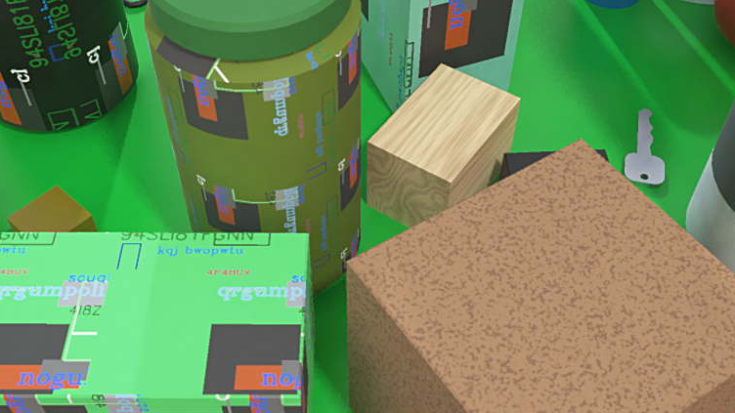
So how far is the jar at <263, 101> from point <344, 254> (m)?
0.107
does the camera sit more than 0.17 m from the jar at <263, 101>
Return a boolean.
true
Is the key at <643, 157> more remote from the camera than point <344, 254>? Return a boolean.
true
